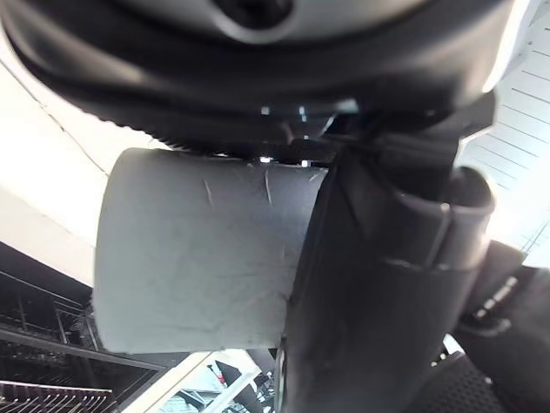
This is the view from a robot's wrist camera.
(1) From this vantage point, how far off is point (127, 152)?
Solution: 82 millimeters.
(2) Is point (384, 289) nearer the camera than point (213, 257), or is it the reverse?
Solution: Point (384, 289).
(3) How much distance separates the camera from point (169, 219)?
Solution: 76 millimeters.
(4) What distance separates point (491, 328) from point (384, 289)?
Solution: 34 millimeters.
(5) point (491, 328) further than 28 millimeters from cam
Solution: Yes.
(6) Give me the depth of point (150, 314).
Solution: 75 millimeters.
